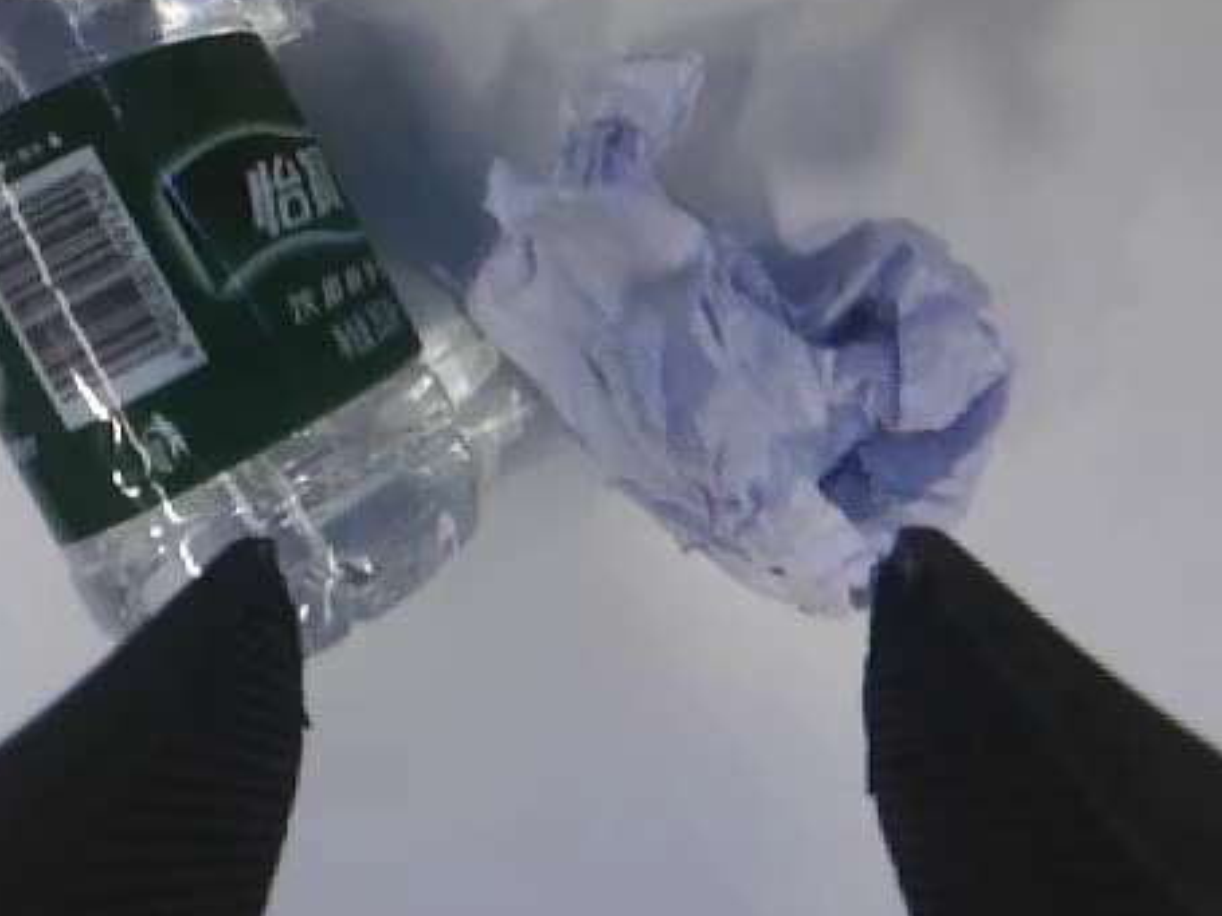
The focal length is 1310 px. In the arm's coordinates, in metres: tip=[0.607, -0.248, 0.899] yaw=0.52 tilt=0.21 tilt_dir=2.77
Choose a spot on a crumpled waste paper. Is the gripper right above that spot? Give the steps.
Crumpled waste paper: at (756, 374)
Where the gripper would land: (610, 415)
Gap right in the image ≈ 0.018 m
Gap up in the image ≈ 0.005 m
Image right, in the arm's axes = (cos(yaw), sin(yaw)) = (cos(0.52), sin(0.52)) = (0.868, 0.497)
Image up, in the arm's axes = (-sin(yaw), cos(yaw)) = (-0.497, 0.868)
Move = gap right × image right + gap up × image up = 0.018 × (0.868, 0.497) + 0.005 × (-0.497, 0.868) = (0.013, 0.013) m
New position = tip + move = (0.607, -0.248) + (0.013, 0.013) = (0.620, -0.235) m
Length of the move = √(0.013² + 0.013²) = 0.018 m
Lined up (within 0.02 m)? 0.018 < 0.02, so yes
